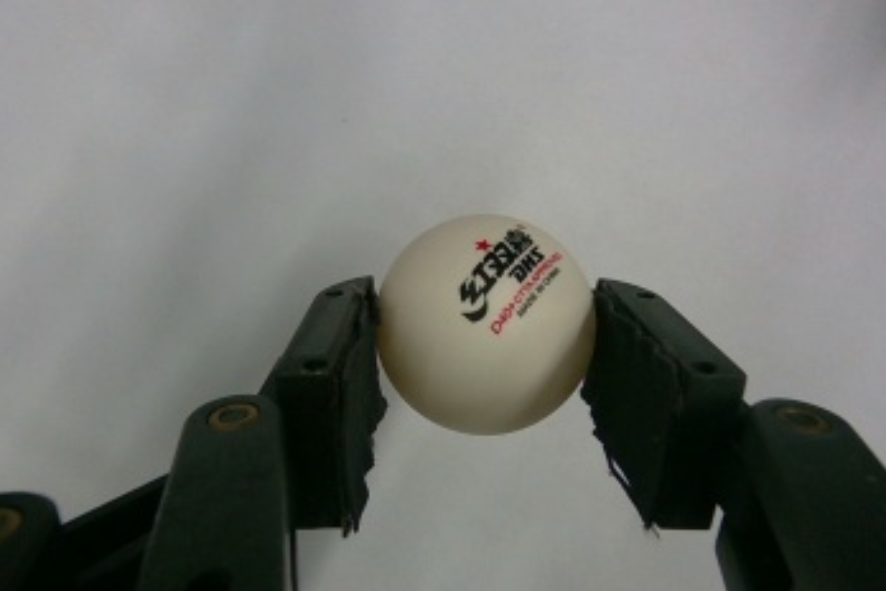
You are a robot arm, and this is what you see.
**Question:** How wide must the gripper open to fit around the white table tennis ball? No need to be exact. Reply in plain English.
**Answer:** Around 0.04 m across.

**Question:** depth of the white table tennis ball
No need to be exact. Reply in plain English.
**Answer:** It's about 0.09 m away.

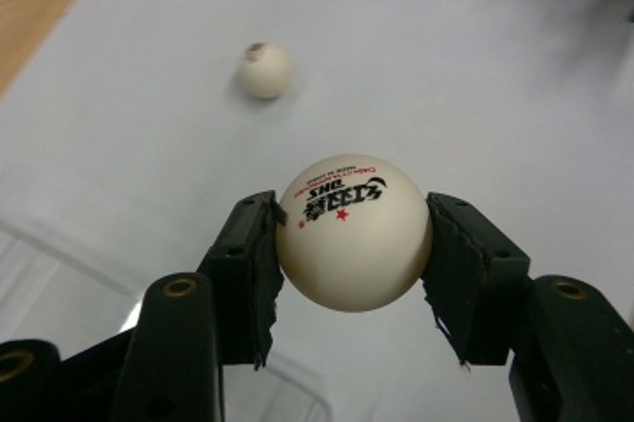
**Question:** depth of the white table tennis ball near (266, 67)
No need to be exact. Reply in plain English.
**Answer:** It's about 0.27 m away.

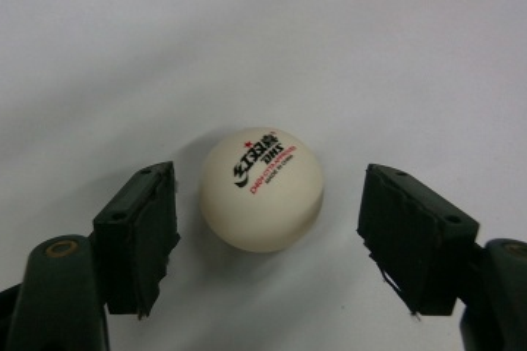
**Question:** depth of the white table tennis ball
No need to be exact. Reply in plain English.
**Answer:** It's about 0.08 m away.

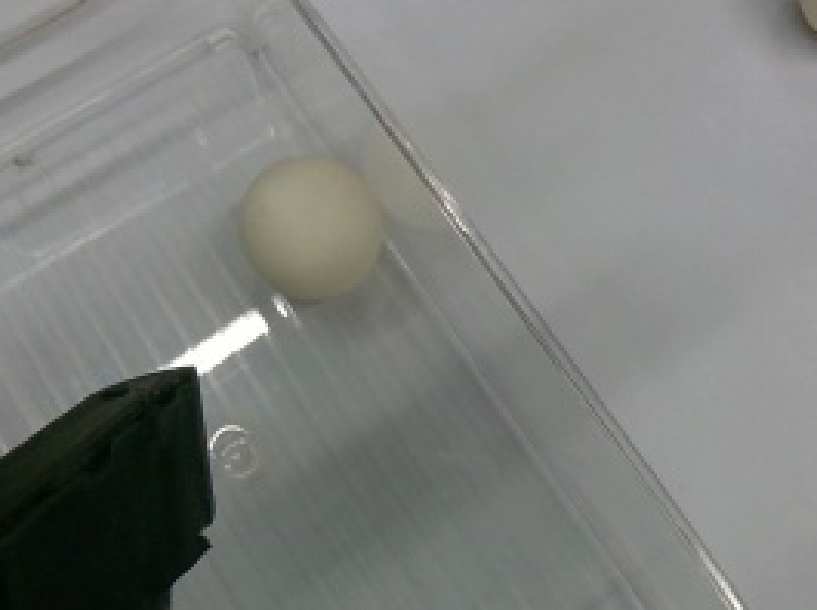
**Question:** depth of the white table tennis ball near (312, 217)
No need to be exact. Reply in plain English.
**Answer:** It's about 0.19 m away.

